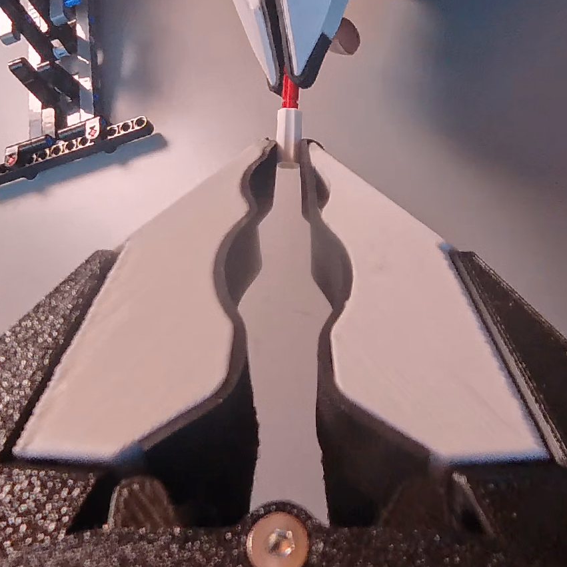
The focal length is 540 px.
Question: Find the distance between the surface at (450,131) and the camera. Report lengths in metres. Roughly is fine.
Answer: Roughly 0.22 m.

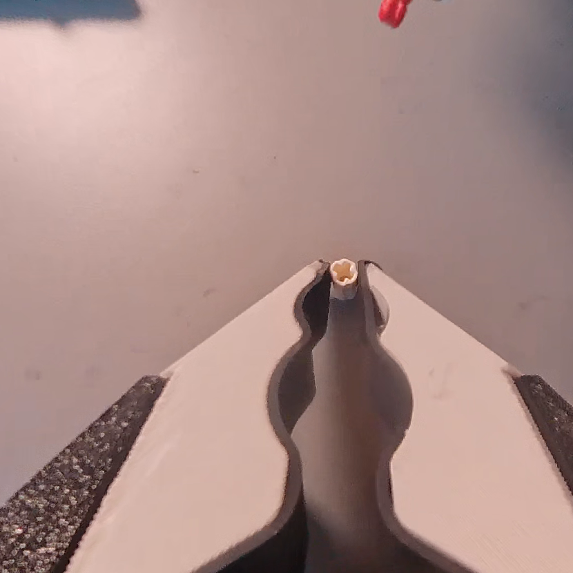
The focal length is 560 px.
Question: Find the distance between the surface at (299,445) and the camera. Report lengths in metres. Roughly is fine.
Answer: Roughly 0.15 m.

